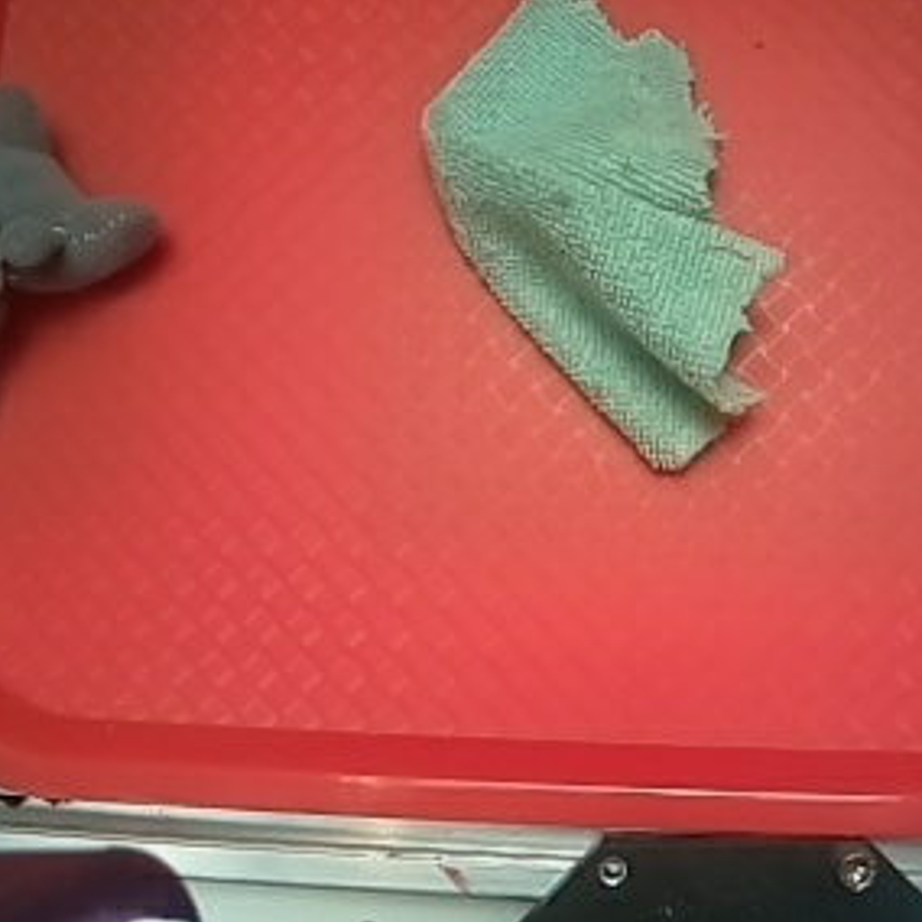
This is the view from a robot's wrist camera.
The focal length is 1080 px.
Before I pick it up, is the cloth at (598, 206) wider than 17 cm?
nope

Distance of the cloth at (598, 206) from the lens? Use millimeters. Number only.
250

